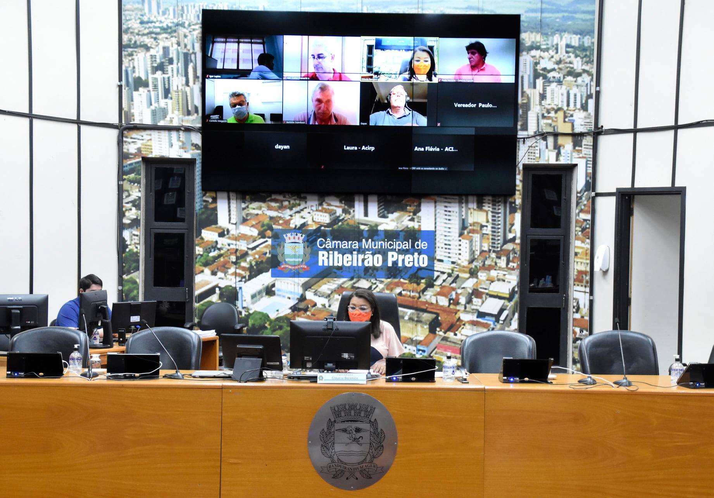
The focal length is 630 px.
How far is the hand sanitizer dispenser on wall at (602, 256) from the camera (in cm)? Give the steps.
Edges: (602, 244), (601, 271)
Physical size ≈ 28.6 cm
Size in pixels = sqrt((602 - 601)^2 + (271 - 244)^2) = 27 px
Distance = focal length * physical size / size in pixels = 630 * 28.6 / 27 = 667.3 cm
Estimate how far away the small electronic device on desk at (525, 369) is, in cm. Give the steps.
Edges: (500, 370), (549, 371)
Physical size ≈ 26.3 cm
Size in pixels = sqrt((549 - 500)^2 + (371 - 370)^2) = 49 px
Distance = focal length * physical size / size in pixels = 630 * 26.3 / 49 = 338.1 cm
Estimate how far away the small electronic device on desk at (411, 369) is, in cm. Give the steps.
Edges: (386, 367), (436, 368)
Physical size ≈ 27.3 cm
Size in pixels = sqrt((436 - 386)^2 + (368 - 367)^2) = 50 px
Distance = focal length * physical size / size in pixels = 630 * 27.3 / 50 = 344.0 cm
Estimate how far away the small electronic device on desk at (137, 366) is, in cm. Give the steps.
Edges: (106, 366), (160, 366)
Physical size ≈ 29.6 cm
Size in pixels = 160 - 106 = 54 px
Distance = focal length * physical size / size in pixels = 630 * 29.6 / 54 = 345.3 cm
